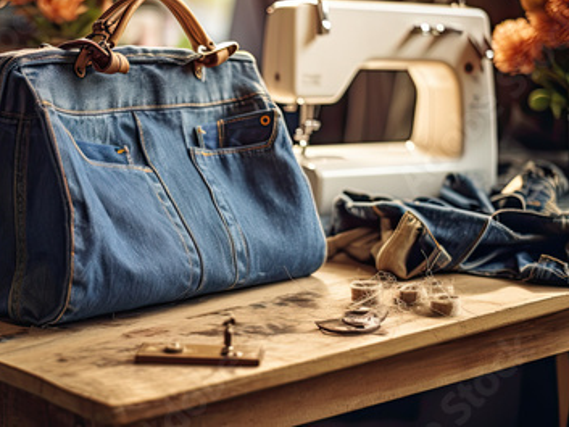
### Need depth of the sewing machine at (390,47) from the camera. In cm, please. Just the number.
192.1

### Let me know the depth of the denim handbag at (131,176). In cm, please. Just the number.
153.2

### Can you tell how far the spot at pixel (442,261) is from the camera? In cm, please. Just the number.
167.8

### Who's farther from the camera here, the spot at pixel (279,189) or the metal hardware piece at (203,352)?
spot at pixel (279,189)

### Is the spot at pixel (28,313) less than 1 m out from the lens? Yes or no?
no

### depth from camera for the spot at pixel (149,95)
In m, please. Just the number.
1.587

